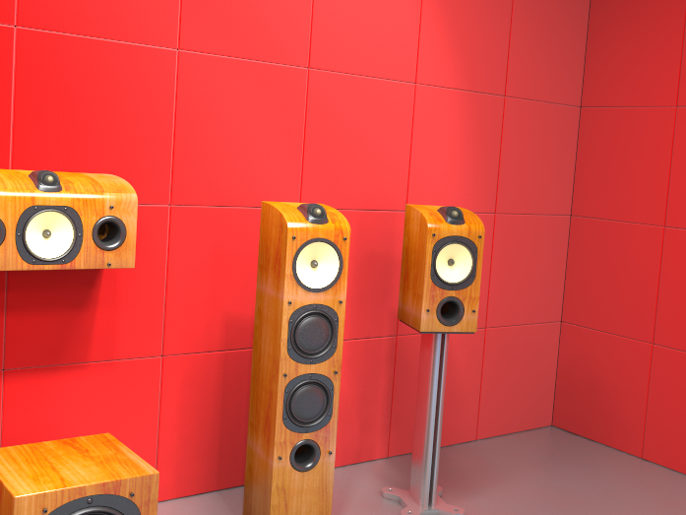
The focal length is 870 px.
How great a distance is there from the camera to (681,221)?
140 inches

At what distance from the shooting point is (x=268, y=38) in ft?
9.76

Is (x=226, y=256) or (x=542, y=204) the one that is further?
(x=542, y=204)

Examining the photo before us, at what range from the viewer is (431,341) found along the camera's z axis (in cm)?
296

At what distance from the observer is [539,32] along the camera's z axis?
12.3 ft

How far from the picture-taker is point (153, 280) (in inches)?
112

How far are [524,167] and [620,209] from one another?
1.52ft

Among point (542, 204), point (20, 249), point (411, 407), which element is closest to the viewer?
point (20, 249)

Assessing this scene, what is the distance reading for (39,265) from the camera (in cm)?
240

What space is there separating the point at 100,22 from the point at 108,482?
1.35 meters

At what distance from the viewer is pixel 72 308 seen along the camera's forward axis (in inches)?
107

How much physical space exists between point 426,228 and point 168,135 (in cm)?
89

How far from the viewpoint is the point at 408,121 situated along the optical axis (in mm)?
3383

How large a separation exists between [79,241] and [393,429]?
63.8 inches

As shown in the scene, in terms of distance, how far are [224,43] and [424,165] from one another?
98 centimetres

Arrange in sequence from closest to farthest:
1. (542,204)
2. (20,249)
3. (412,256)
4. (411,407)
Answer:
(20,249) < (412,256) < (411,407) < (542,204)

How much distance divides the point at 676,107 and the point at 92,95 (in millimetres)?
2333

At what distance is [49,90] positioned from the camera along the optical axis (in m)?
2.58

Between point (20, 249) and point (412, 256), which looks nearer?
point (20, 249)

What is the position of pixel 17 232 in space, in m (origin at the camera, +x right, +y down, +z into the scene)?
(-0.87, -0.07, 2.35)

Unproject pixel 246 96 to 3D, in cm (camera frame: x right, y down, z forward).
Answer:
(-33, -54, 296)

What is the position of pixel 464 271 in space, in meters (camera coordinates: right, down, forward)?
(0.40, 0.05, 2.89)
